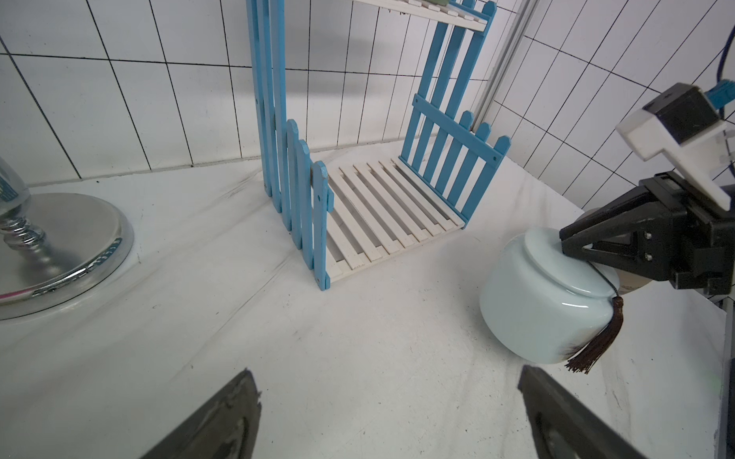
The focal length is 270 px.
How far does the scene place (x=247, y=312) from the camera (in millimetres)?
300

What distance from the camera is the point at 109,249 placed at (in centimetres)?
29.6

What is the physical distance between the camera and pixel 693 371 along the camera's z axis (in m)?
0.367

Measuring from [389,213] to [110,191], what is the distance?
0.390m

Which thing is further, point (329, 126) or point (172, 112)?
point (329, 126)

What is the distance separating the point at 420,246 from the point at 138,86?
445mm

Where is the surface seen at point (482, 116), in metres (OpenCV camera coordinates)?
(0.373, -0.340, 0.833)

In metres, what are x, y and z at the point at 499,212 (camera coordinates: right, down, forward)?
(0.282, -0.034, 0.550)

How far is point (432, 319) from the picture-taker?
341mm

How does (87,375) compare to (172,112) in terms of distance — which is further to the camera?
(172,112)

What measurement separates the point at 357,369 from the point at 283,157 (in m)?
0.234

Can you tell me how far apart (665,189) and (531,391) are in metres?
0.268

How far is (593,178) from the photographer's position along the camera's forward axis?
659 millimetres

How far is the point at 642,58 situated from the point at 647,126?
0.579m

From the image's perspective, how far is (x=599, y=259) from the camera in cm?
24.2

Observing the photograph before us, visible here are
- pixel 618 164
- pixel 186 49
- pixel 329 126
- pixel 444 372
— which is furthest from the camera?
pixel 618 164

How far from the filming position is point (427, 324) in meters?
0.334

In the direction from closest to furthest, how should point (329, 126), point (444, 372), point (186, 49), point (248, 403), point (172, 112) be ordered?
point (248, 403), point (444, 372), point (186, 49), point (172, 112), point (329, 126)

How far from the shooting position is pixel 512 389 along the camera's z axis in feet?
0.981

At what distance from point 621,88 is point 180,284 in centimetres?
90.4

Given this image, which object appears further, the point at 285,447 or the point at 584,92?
the point at 584,92

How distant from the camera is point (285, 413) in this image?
245 mm

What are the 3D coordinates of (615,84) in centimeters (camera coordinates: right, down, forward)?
(57.4, -31.3, 57.6)
